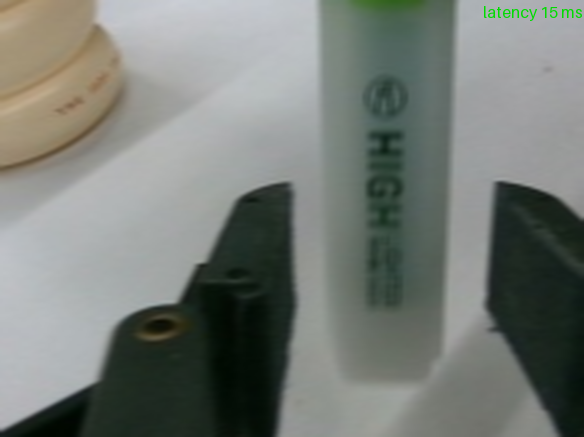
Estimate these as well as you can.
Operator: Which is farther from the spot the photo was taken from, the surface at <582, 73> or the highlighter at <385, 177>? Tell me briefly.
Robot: Probably the surface at <582, 73>.
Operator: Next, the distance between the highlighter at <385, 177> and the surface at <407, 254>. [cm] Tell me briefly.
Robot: Around 1.7 centimeters.
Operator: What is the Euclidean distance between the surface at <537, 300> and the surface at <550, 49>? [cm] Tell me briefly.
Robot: The distance is about 22.9 centimeters.
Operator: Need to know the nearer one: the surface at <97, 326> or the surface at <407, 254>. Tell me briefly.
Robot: The surface at <407, 254> is closest.
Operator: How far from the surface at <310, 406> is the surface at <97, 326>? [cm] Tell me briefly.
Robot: They're about 7.9 centimeters apart.
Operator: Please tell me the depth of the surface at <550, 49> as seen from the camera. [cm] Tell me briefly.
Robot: I'd say 27.1 centimeters.
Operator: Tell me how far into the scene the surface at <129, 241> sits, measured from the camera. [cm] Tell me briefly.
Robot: Looks like 22.6 centimeters.
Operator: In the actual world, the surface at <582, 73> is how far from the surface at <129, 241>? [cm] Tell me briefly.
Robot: Looks like 21.2 centimeters.
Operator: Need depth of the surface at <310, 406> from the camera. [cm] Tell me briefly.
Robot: That's 16.8 centimeters.
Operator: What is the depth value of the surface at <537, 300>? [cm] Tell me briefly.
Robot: I'd say 8.4 centimeters.
